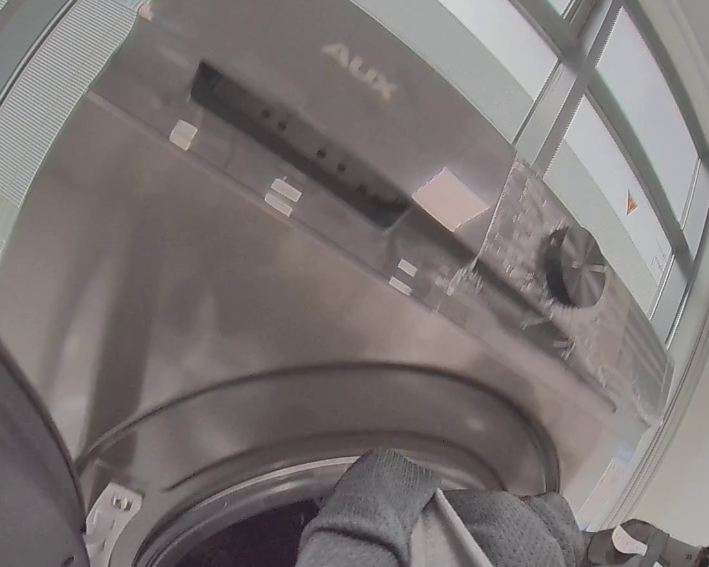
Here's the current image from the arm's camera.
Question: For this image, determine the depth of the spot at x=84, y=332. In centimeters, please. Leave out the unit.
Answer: 13.5

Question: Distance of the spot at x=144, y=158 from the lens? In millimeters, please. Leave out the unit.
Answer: 135

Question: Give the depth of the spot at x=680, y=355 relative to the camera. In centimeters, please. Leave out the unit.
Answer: 140.5

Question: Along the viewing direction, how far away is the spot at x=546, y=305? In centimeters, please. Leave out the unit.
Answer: 19.7

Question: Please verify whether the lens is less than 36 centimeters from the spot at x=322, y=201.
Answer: Yes

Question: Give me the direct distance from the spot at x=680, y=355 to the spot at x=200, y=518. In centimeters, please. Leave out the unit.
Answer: 237.8

